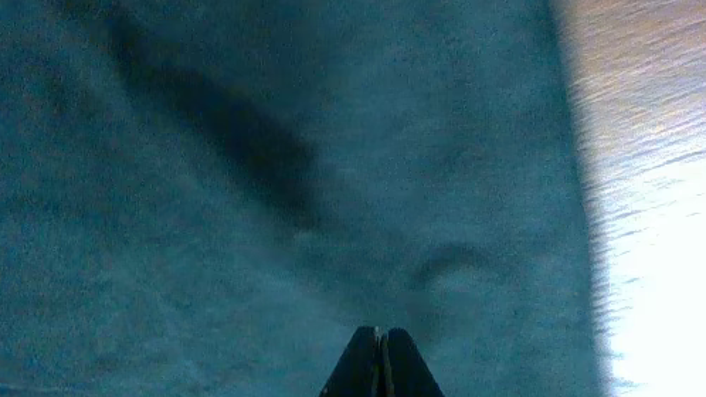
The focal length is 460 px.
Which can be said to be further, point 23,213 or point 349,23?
point 23,213

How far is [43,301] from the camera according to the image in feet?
0.624

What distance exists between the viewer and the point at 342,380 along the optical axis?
7.0 cm

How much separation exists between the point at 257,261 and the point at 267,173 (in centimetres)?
3.2

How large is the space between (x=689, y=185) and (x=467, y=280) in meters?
0.068

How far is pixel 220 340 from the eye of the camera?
0.573 ft

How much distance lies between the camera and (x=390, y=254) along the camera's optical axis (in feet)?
0.481

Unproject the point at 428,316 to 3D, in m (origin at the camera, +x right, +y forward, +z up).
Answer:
(0.025, 0.152, -0.039)

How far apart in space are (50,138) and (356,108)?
11.2cm

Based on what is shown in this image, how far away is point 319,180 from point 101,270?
0.315 ft

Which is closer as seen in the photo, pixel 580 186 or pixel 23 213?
pixel 580 186

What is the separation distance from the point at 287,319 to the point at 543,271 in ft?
0.287

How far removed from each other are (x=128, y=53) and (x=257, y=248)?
76 millimetres

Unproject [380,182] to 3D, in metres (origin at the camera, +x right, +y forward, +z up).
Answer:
(0.009, 0.141, 0.005)

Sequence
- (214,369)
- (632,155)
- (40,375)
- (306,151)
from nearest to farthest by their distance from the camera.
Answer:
(632,155) → (306,151) → (214,369) → (40,375)

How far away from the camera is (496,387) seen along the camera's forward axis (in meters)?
0.155

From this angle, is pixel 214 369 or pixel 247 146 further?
pixel 214 369

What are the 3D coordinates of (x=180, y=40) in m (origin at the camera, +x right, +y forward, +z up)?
(-0.053, 0.144, 0.049)

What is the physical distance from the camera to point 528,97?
0.123 meters

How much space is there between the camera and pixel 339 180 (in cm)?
14.4

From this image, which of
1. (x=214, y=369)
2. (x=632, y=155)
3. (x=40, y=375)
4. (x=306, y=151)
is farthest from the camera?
(x=40, y=375)

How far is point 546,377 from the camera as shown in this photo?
14.8cm

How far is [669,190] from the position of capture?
122 mm
